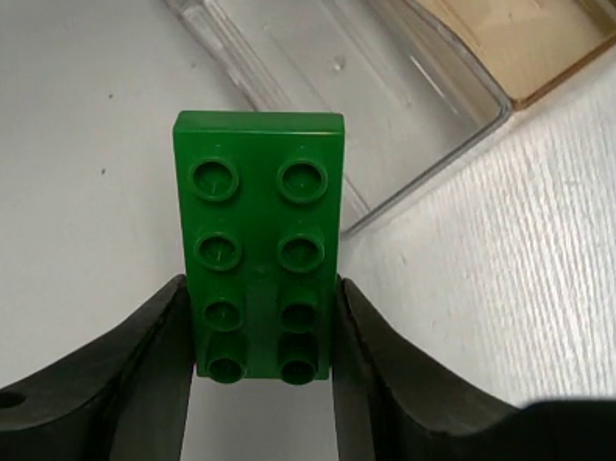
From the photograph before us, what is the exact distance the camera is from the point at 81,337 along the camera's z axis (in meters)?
0.316

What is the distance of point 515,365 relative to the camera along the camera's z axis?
0.273m

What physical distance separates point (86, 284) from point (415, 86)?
19.5 centimetres

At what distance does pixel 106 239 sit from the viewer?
31.7 centimetres

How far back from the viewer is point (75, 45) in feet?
1.079

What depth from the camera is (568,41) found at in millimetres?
277

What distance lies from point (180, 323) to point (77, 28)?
26.4 cm

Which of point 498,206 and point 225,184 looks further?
point 498,206

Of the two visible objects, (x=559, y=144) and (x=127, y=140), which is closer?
(x=559, y=144)

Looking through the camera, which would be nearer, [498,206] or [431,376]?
[431,376]

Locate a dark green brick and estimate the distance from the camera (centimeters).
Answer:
(259, 215), 12.0 centimeters

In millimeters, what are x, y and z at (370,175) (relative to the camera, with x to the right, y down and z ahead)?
(29, -26, 292)

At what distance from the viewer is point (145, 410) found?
0.094 meters

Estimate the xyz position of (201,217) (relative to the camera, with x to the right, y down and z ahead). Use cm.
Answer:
(-2.1, -0.3, 12.1)

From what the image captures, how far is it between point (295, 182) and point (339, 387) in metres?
0.042

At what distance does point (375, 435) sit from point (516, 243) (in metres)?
0.221

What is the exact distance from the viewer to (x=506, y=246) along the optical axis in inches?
10.93

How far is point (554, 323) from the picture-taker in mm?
271
